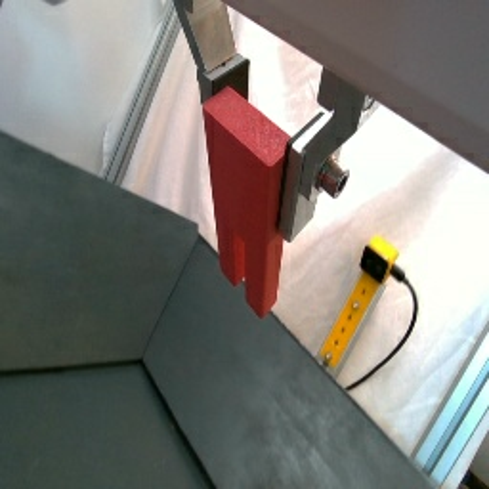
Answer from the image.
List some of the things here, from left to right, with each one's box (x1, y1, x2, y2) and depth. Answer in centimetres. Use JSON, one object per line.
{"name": "aluminum profile rail", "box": [103, 0, 180, 185], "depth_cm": 92.3}
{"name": "yellow sensor bracket", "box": [317, 237, 399, 369], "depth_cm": 45.6}
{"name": "aluminum profile rail", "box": [413, 327, 489, 485], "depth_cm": 41.7}

